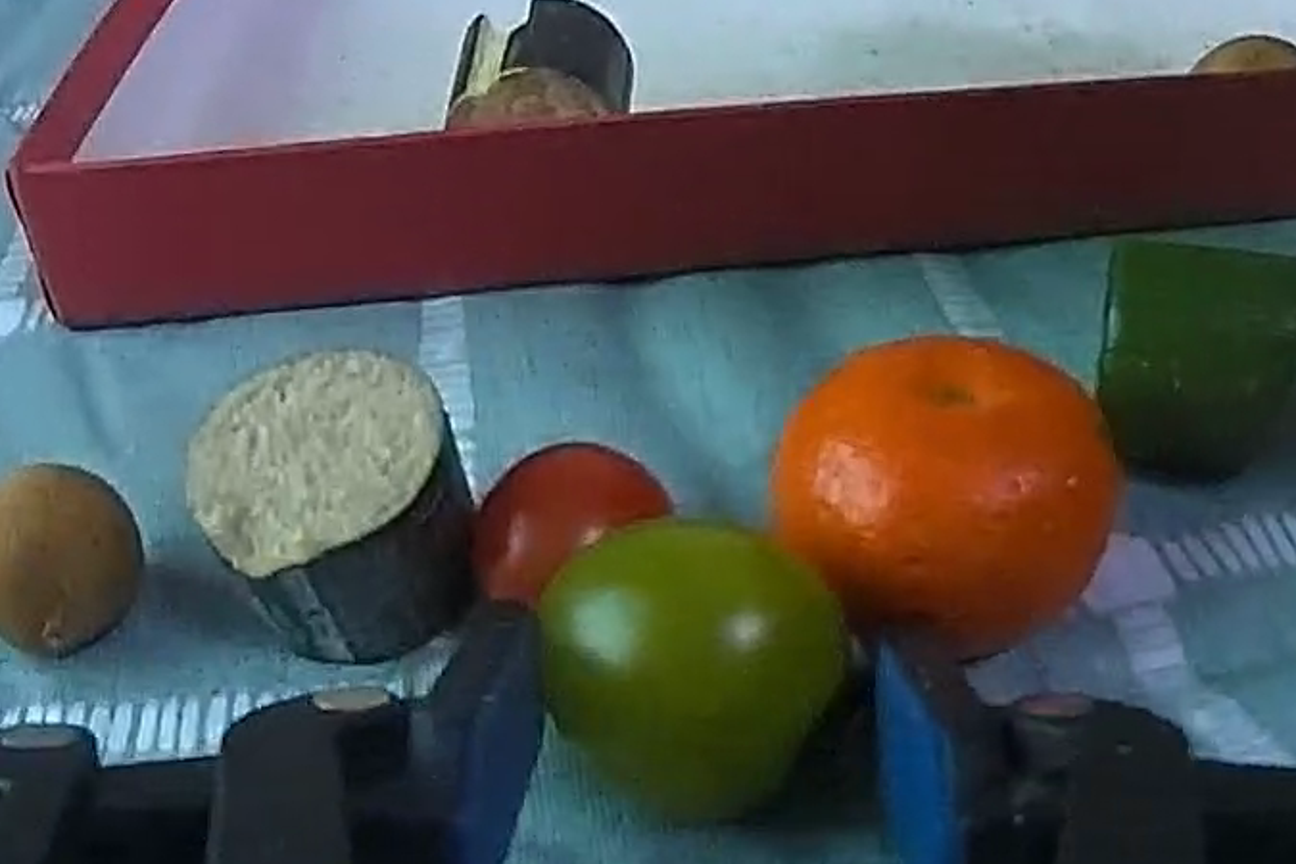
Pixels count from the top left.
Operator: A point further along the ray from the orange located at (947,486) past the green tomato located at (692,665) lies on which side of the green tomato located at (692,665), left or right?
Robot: left
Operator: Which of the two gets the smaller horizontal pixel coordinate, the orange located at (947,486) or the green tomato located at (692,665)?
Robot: the green tomato
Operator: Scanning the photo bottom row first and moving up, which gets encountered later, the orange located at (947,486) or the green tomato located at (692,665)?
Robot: the orange
